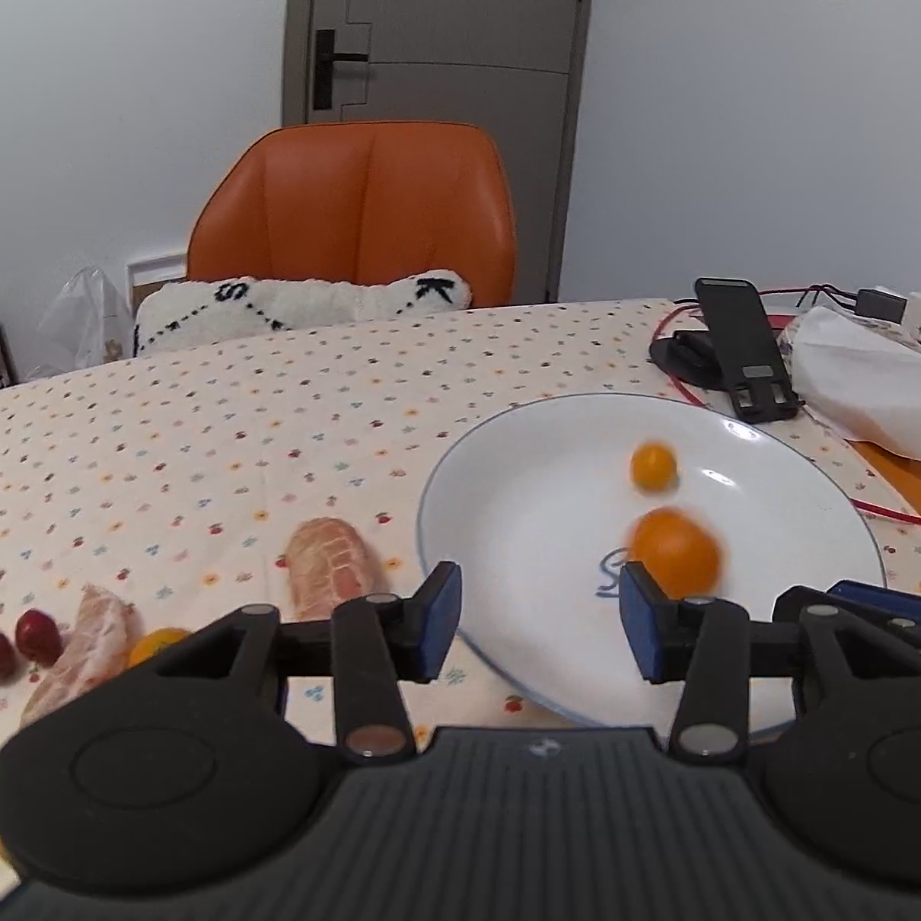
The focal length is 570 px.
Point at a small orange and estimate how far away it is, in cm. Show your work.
Location: (673, 544)
Edge pixels: (638, 519), (714, 587)
Span in the image = sqrt((714 - 638)^2 + (587 - 519)^2) = 102 px
True span: about 4.3 cm
Distance = focal length * true span / span in the image = 570 * 4.3 / 102 = 24.0 cm
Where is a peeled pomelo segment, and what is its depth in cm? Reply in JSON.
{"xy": [330, 568], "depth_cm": 21.6}
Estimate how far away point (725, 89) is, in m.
0.99
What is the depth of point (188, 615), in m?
0.20
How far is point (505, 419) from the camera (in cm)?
28.3
